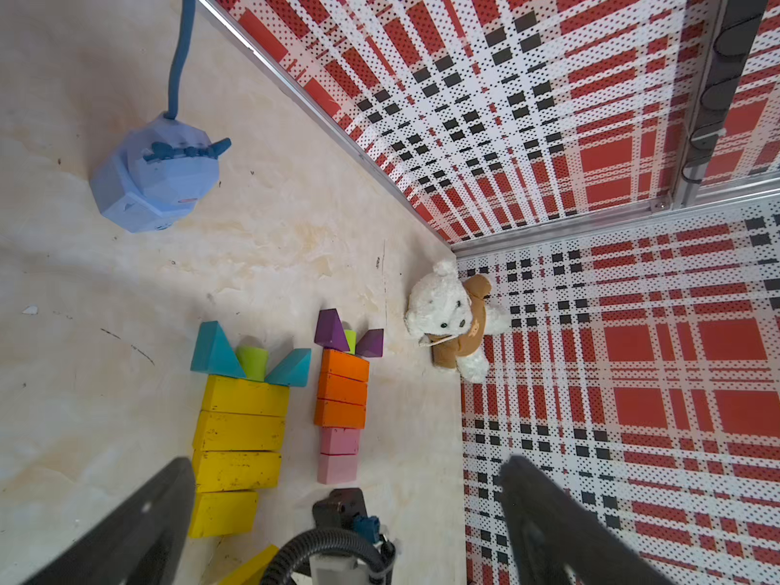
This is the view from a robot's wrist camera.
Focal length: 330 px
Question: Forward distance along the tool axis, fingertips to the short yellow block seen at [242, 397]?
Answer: Still 17.9 cm.

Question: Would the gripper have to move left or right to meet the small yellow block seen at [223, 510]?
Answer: Left.

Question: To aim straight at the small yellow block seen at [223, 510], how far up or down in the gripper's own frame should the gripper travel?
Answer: Target offset 20.7 cm down.

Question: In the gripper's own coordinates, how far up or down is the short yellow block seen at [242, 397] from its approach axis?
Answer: It's 14.3 cm down in the gripper's frame.

